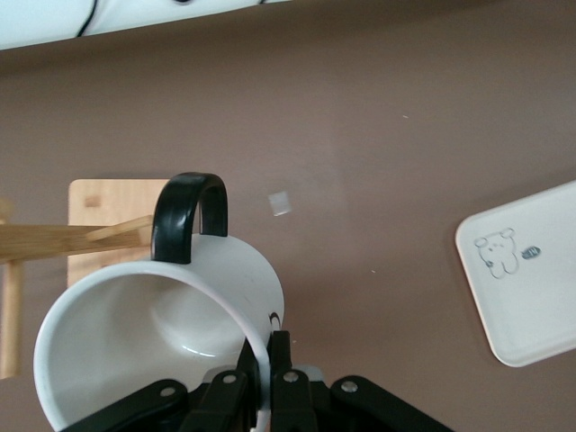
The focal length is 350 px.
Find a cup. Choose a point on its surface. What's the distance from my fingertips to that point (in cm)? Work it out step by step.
Where the fingertips would meet: pixel (268, 351), depth ≈ 16.4 cm
Cup: pixel (175, 314), depth ≈ 20.5 cm
Forward = object depth - fingertip depth = 20.5 - 16.4 = 4.1 cm
Right of the fingertips ≈ -5.8 cm
Down from the fingertips ≈ -0.7 cm
Total distance = sqrt(forward^2 + right^2 + down^2) = sqrt(4.1^2 + (-5.8)^2 + (-0.7)^2) = 7.1 cm
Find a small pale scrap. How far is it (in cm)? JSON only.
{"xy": [281, 206], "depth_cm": 48.8}
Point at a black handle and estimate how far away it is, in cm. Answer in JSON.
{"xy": [186, 189], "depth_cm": 13.8}
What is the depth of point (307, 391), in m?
0.109
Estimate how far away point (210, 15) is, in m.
0.495
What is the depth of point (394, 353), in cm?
48.6
